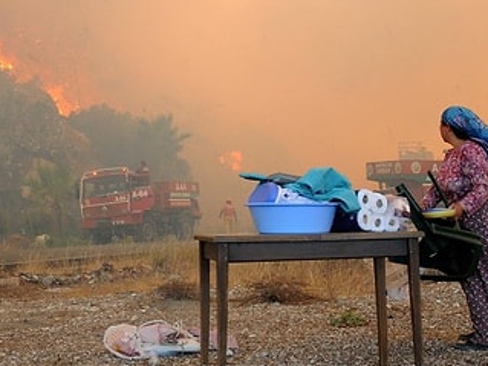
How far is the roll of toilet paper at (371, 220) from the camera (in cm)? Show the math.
Opposite edges: (357, 220), (386, 220)
True size ≈ 21.6 cm
Size in the image = 386 - 357 = 29 px
Focal length ≈ 910 px
Distance from the camera = focal length * true size / size in the image = 910 * 21.6 / 29 = 677.8 cm
